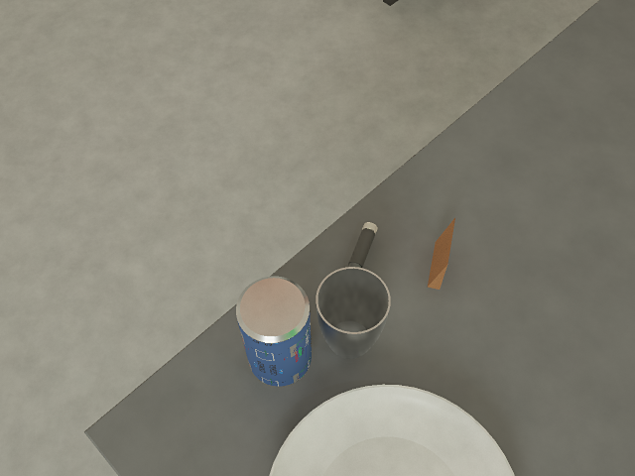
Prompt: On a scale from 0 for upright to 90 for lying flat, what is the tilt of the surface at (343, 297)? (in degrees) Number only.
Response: 8

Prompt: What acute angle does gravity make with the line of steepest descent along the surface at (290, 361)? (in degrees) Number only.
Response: 0

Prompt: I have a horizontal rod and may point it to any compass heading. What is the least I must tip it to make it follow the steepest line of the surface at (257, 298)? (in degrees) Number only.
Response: 0

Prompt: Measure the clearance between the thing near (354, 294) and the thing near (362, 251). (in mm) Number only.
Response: 23

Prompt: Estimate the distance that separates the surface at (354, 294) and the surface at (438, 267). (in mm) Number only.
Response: 104

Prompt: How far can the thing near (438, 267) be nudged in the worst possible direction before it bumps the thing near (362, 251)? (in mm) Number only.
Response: 69

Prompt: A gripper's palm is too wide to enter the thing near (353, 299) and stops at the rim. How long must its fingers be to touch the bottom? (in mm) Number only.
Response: 93

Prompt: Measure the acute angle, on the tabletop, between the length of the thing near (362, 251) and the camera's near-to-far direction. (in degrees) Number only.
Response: 21

